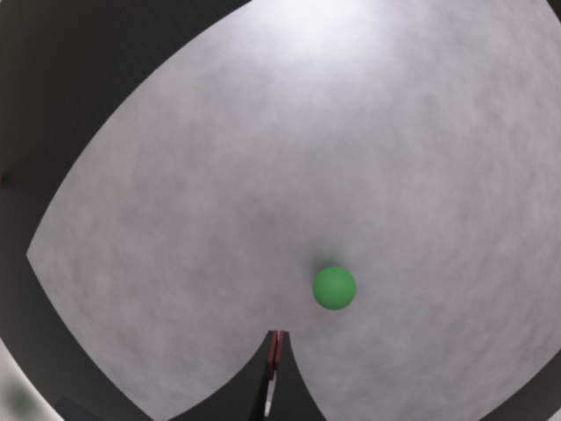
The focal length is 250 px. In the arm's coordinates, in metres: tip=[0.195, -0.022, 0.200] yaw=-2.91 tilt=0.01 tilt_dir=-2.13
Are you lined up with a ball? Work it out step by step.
Ball: at (334, 288)
Going straight down, the gripper lands at: (293, 243)
Gap right in the picture ≈ 0.038 m
Gap up in the picture ≈ -0.030 m
Picture right, in the arm's axes = (cos(yaw), sin(yaw)) = (cos(-2.91), sin(-2.91)) = (-0.973, -0.230)
Picture up, in the arm's axes = (-sin(yaw), cos(yaw)) = (0.230, -0.973)
Move = gap right × picture right + gap up × picture up = 0.038 × (-0.973, -0.230) + (-0.030) × (0.230, -0.973) = (-0.044, 0.020) m
New position = tip + move = (0.195, -0.022) + (-0.044, 0.020) = (0.151, -0.002) m
Length of the move = √((-0.044)² + 0.020²) = 0.048 m
Lined up (within 0.02 m)? 0.048 ≥ 0.02, so no
